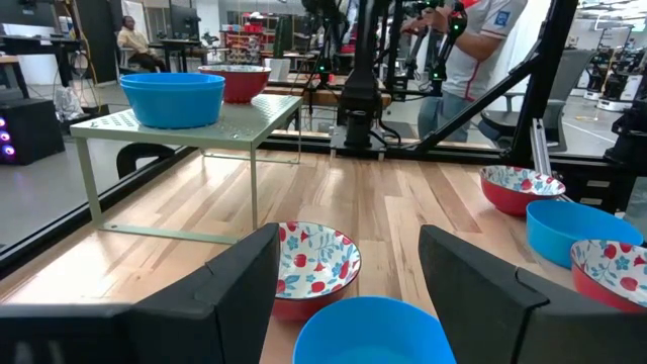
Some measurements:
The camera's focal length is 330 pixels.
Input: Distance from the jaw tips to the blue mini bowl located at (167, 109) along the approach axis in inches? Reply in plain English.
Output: About 11 in, forward only.
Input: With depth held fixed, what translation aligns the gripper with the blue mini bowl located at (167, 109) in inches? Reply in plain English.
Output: Move the gripper 7 in to the left and 0 in up.
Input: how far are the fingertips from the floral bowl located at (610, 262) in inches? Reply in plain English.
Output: About 15 in.
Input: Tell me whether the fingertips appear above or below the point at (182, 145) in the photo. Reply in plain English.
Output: The fingertips appear below the point at (182, 145) in the photo.
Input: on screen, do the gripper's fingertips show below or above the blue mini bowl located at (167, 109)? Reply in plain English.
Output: The gripper's fingertips appear below the blue mini bowl located at (167, 109) in the photo.
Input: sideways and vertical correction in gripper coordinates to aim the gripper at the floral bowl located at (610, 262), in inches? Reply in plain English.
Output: To center the floral bowl located at (610, 262) on the tool axis, the gripper moves 11 in to the right and 5 in down.
